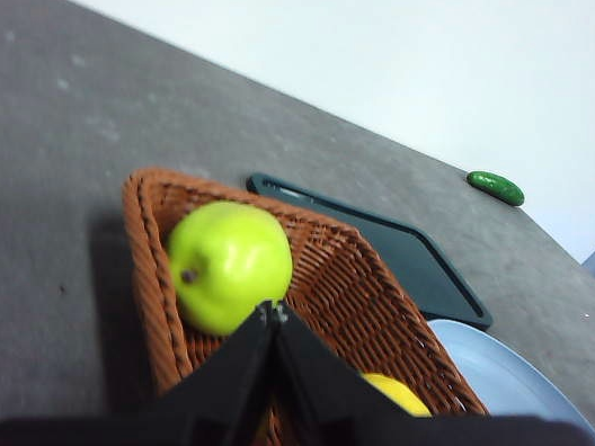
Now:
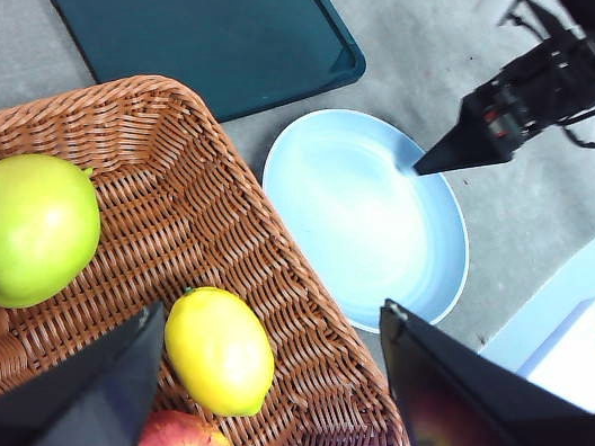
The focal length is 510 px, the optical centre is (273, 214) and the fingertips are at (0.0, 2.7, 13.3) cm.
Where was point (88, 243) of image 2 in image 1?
[282, 281]
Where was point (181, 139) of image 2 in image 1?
[349, 277]
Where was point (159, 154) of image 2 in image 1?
[322, 290]
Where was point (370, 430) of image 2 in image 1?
out of view
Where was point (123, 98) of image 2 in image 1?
[311, 224]
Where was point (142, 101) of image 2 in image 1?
[324, 234]
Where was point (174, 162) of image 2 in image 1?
[334, 299]
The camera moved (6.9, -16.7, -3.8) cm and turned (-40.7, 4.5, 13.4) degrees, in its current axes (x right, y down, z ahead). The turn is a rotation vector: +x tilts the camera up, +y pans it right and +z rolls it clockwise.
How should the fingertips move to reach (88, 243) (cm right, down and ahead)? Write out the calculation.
Same point in image 1: (282, 281)
Lens distortion: small
Corrected for the turn = (282, 281) rotated by (40.7, -4.5, -13.4) degrees = (207, -116)
Disparity in y = -116 - 243 = -359 px
Pixels from centre = -116 - 214 = -330 px
Depth = (focal length × move down - pixels from centre × move ahead) / disparity = (510 × (-16.7) - (-330) × (-3.8)) / (-359) = (-8517 - 1254) / (-359) = -9771 / (-359) = 27.2 cm
Right of the camera = (x - centre x) × depth / focal length = (88 - 273) × 27.2 / 510 = -9.9 cm
Down from the camera = (y - centre y) × depth / focal length = (243 - 214) × 27.2 / 510 = 1.5 cm
From the fingertips = (right, down, depth) - fingertips = (-9.9, 1.5, 27.2) - (0.0, 2.7, 13.3) = (-9.9, -1.2, 13.9) cm
Between the fingers? no
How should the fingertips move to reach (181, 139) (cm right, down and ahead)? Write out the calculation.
Same point in image 1: (349, 277)
Lens distortion: small
Corrected for the turn = (349, 277) rotated by (40.7, -4.5, -13.4) degrees = (283, -141)
Disparity in y = -141 - 139 = -280 px
Pixels from centre = -141 - 214 = -355 px
Depth = (focal length × move down - pixels from centre × move ahead) / disparity = (510 × (-16.7) - (-355) × (-3.8)) / (-280) = (-8517 - 1349) / (-280) = -9866 / (-280) = 35.2 cm
Right of the camera = (x - centre x) × depth / focal length = (181 - 273) × 35.2 / 510 = -6.3 cm
Down from the camera = (y - centre y) × depth / focal length = (139 - 214) × 35.2 / 510 = -5.2 cm
From the fingertips = (right, down, depth) - fingertips = (-6.3, -5.2, 35.2) - (0.0, 2.7, 13.3) = (-6.3, -7.9, 21.9) cm
Between the fingers? no
